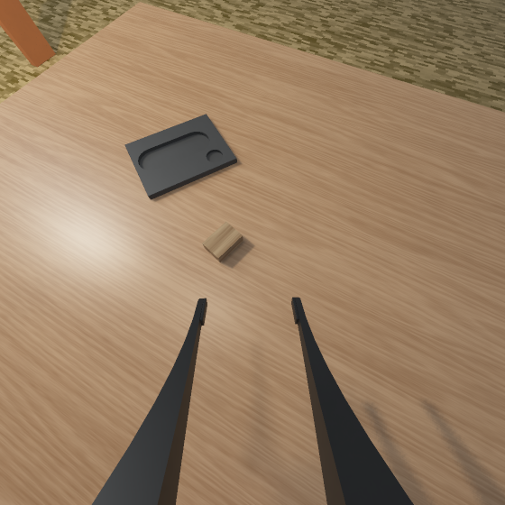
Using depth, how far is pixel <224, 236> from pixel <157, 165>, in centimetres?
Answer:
17.8 cm
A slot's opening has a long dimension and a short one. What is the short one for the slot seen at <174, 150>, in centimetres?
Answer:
4.7 cm
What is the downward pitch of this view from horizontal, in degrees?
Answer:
68 degrees
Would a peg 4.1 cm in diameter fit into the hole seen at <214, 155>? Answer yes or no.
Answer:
No
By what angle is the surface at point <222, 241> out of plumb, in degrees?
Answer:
90 degrees
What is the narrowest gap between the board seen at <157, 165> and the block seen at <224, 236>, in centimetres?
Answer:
9.9 cm
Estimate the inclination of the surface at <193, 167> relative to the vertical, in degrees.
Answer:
90 degrees
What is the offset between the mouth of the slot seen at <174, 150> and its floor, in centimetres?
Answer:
0.6 cm
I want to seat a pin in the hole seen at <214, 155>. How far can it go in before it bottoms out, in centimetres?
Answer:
0.5 cm
